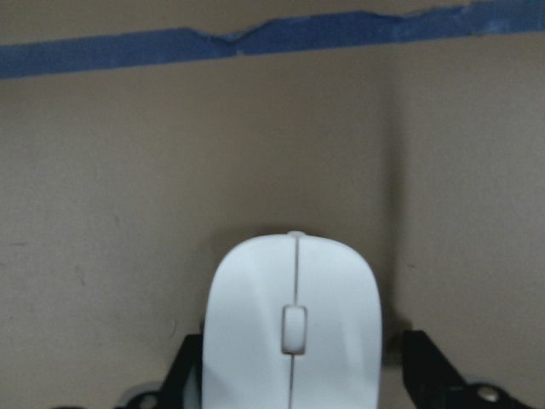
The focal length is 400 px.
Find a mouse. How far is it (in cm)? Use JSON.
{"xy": [292, 341], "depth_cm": 13.2}
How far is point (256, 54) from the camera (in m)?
0.125
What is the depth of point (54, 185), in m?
0.137
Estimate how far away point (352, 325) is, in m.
0.132
